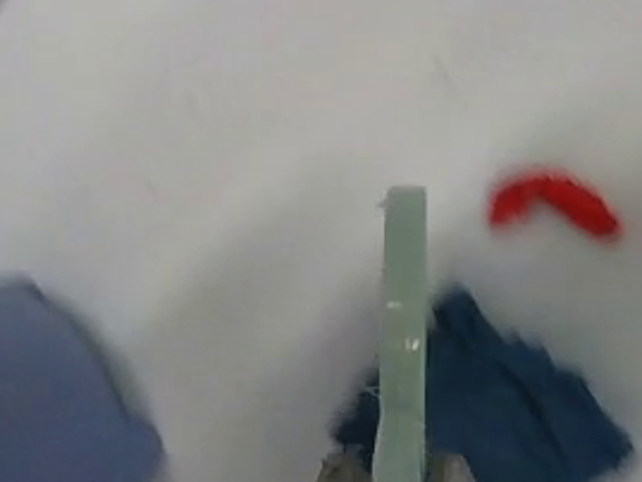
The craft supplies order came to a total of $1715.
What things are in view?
A pale green stick, a bent fuzzy red piece, a dark blue ragged scrap and a greyish-blue piece are on a white surface.
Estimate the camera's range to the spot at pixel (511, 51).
~0.322 metres.
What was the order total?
$1715
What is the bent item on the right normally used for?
It looks like a bit of yarn or pipe cleaner, which is normally used for crafts.
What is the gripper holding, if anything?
It appears to be holding a flat, pale green stick.
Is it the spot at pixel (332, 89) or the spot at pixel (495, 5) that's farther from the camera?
The spot at pixel (332, 89).
